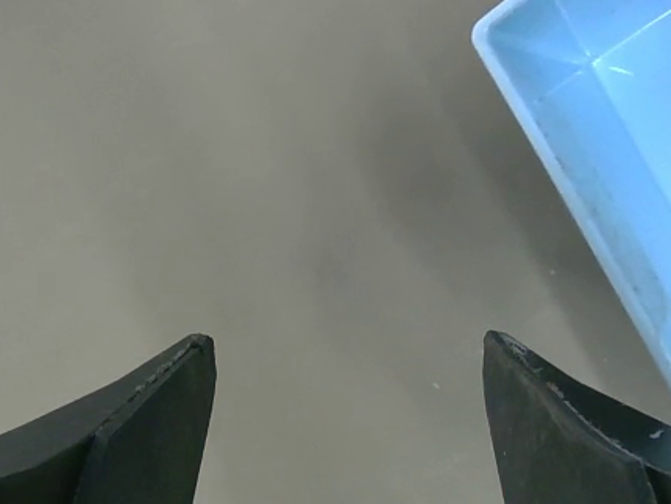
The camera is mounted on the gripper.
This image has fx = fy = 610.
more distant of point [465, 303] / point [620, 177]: Point [465, 303].
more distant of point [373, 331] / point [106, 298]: Point [106, 298].
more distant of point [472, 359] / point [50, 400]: Point [50, 400].
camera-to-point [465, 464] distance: 19.3 centimetres.
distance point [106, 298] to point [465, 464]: 17.3 centimetres.
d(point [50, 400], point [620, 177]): 28.9 centimetres.
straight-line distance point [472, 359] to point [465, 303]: 1.8 centimetres.
